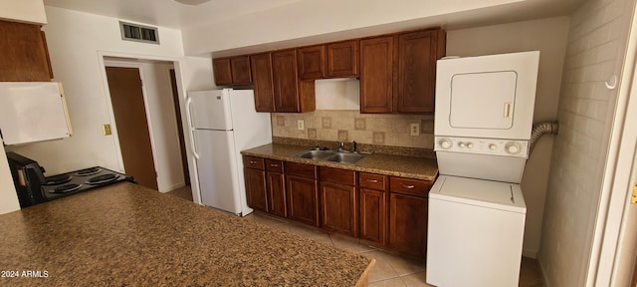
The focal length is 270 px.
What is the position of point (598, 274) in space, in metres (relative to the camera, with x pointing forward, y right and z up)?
(1.29, 1.33, -0.62)

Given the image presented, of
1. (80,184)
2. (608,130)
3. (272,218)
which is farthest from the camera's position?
(272,218)

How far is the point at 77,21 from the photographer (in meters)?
2.40

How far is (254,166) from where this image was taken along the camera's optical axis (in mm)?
3225

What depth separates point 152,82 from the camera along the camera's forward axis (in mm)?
4047

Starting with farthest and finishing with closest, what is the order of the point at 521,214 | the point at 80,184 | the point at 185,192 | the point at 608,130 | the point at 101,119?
the point at 185,192 → the point at 101,119 → the point at 80,184 → the point at 521,214 → the point at 608,130

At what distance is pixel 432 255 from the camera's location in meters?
2.04

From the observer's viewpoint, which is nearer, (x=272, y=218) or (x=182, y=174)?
(x=272, y=218)

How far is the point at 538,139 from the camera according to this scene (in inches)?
86.1

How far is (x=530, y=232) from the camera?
7.77 ft

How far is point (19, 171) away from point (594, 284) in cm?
327

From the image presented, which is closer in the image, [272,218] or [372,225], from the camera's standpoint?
[372,225]

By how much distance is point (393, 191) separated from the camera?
2.32 metres

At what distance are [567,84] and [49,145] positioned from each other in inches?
159

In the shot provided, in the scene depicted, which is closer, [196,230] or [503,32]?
[196,230]

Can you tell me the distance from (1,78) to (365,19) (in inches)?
93.2

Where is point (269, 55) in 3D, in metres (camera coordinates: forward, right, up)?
(3.07, -0.56, 0.99)

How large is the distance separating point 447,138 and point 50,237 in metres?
2.43

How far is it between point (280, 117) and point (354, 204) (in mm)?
1631

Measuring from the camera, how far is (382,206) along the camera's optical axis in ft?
7.93

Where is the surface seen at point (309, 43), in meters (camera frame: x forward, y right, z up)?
(2.75, -0.10, 1.01)

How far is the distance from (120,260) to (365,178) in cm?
183

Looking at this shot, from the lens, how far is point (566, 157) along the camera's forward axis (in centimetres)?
181
